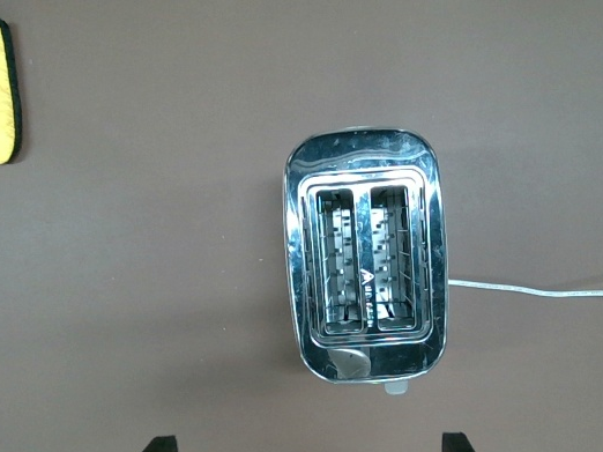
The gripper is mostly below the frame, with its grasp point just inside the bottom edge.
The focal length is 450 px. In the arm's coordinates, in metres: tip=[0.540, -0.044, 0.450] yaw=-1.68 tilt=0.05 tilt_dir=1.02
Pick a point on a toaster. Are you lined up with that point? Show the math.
Toaster: pixel (366, 271)
Where the gripper would land: (340, 312)
Offset right in the image ≈ 0.027 m
Offset up in the image ≈ 0.041 m
Image right, in the arm's axes = (cos(yaw), sin(yaw)) = (cos(-1.68), sin(-1.68)) = (-0.109, -0.994)
Image up, in the arm's axes = (-sin(yaw), cos(yaw)) = (0.994, -0.109)
Move = offset right * image right + offset up * image up = 0.027 * (-0.109, -0.994) + 0.041 * (0.994, -0.109) = (0.038, -0.031) m
New position = tip + move = (0.540, -0.044) + (0.038, -0.031) = (0.578, -0.075) m
Distance to move = sqrt(0.038^2 + (-0.031)^2) = 0.049 m
Lined up (within 0.02 m)? 0.049 >= 0.02, so no
